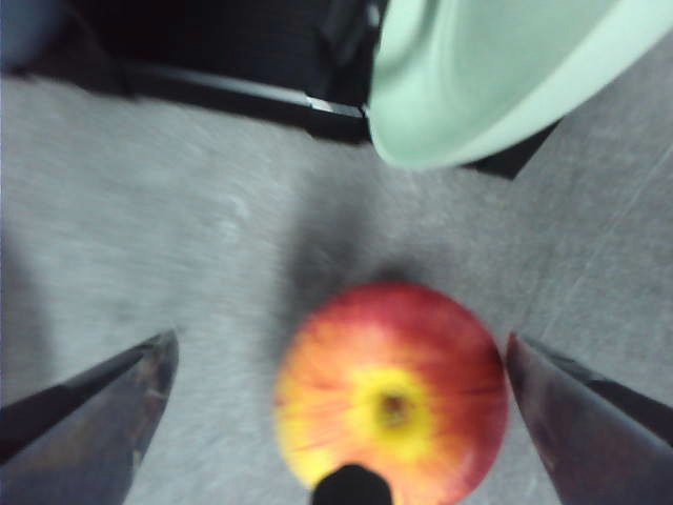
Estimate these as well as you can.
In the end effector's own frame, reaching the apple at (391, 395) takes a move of 0.013 metres right, 0.011 metres down and 0.008 metres back.
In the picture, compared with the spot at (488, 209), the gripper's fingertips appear lower.
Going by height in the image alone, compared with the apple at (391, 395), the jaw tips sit higher.
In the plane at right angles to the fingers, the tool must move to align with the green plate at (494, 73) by 0.043 metres right and 0.071 metres up.
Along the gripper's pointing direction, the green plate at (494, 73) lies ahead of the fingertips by 0.030 metres.
